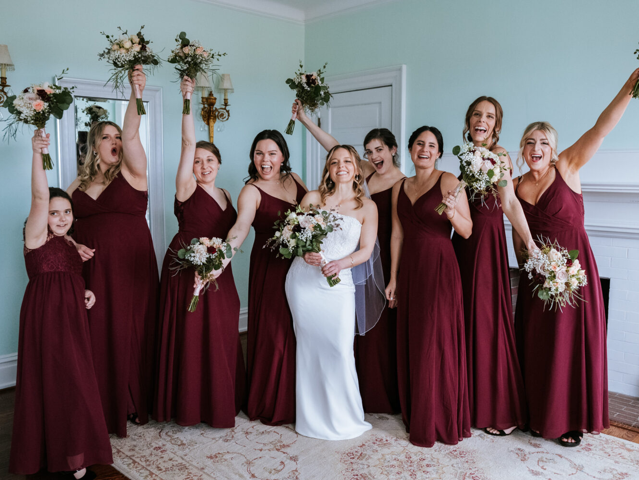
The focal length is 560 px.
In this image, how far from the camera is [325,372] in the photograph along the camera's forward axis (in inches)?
139

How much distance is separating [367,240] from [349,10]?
358cm

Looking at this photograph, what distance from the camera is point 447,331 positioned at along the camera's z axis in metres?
3.41

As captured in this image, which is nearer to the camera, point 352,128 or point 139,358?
point 139,358

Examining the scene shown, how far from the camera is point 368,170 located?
4.17m

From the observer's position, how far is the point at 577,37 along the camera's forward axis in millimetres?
4430

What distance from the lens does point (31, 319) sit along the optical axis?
2.89 meters

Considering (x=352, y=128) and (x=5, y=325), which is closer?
(x=5, y=325)

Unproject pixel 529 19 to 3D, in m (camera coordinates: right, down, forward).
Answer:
(1.77, -1.85, 4.70)

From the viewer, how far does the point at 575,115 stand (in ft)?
14.7

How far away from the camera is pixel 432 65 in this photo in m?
5.42

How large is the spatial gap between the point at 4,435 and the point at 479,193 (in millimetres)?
3447

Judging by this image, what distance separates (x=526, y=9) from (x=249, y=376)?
12.3 feet

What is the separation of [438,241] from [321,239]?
2.45 feet

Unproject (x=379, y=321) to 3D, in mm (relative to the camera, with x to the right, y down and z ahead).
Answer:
(413, 558, 3837)

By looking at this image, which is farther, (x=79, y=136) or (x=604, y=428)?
(x=79, y=136)

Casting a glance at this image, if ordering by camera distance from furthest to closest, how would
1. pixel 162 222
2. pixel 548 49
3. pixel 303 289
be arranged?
pixel 162 222, pixel 548 49, pixel 303 289

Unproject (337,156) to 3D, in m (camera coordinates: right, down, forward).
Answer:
(0.11, -0.52, 3.48)

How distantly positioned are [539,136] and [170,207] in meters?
3.55

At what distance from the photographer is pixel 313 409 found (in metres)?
3.60

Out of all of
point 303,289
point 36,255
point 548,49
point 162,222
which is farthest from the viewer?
point 162,222

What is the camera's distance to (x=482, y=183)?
3.06 metres

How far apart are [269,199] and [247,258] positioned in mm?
2603
